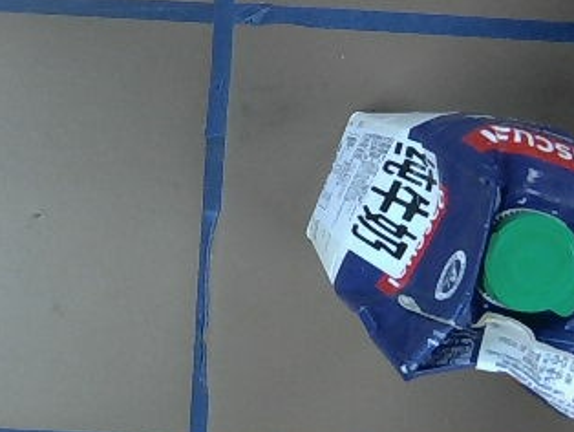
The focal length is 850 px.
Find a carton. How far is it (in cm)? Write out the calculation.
Pixel: (445, 240)
Edges: (431, 371), (489, 116)
Size in pixels = √((489 - 431)² + (371 - 116)²) = 262 px
Real size ≈ 9.0 cm
Depth = focal length · real size / size in pixels = 850 · 9.0 / 262 = 29.2 cm
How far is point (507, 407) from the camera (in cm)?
47.7
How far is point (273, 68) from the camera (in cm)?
43.4
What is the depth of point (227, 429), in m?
0.480
